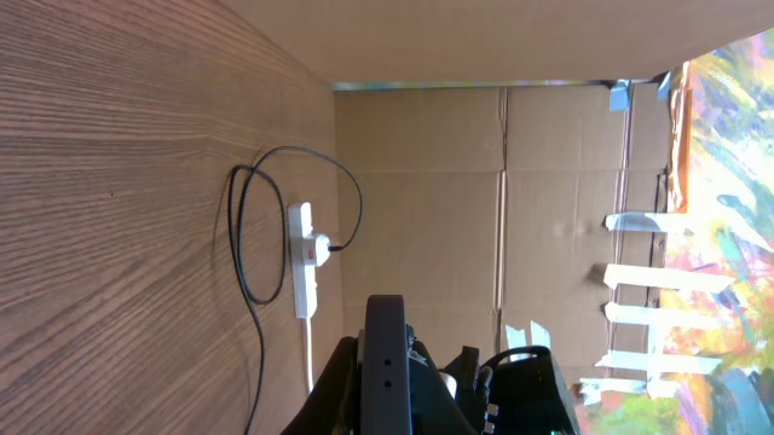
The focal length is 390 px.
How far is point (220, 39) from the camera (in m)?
0.443
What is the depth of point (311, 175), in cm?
80.7
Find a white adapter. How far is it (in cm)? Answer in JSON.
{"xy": [310, 245], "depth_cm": 66.6}
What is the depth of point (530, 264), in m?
1.059
